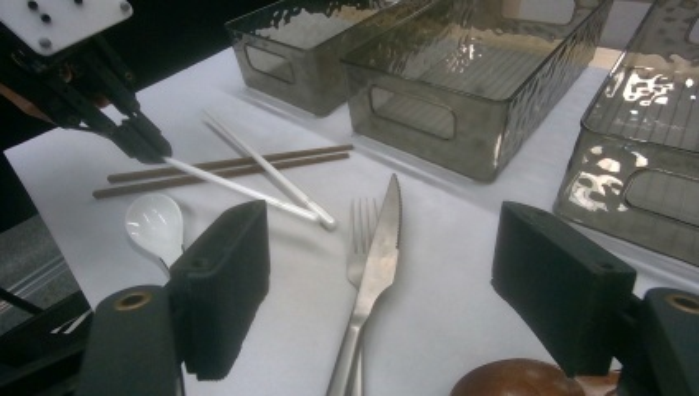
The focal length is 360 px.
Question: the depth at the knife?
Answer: 0.236 meters

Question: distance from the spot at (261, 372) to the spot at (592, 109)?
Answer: 0.254 meters

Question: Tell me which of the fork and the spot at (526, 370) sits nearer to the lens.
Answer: The spot at (526, 370)

